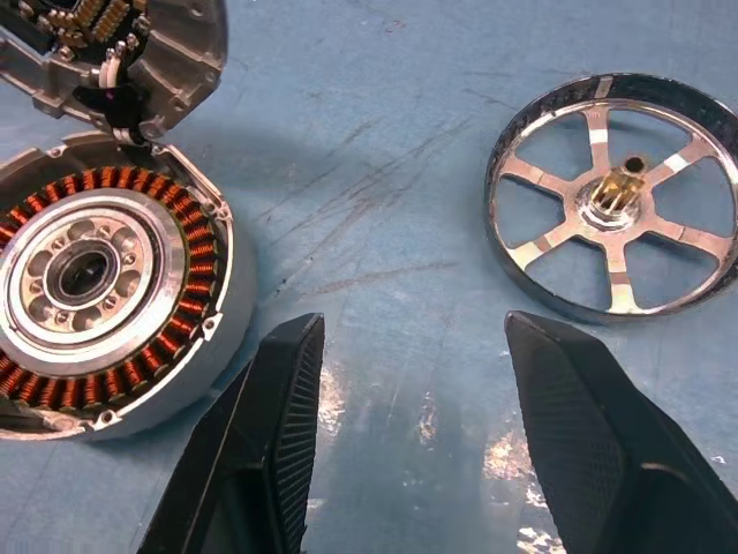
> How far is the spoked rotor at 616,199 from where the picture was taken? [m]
~0.157 meters.
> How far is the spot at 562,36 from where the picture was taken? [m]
~0.191 meters.
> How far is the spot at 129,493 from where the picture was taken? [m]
~0.141 meters.
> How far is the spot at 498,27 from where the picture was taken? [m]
~0.194 meters.
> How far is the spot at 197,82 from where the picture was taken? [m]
~0.124 meters.
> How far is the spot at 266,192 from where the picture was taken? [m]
~0.174 meters.
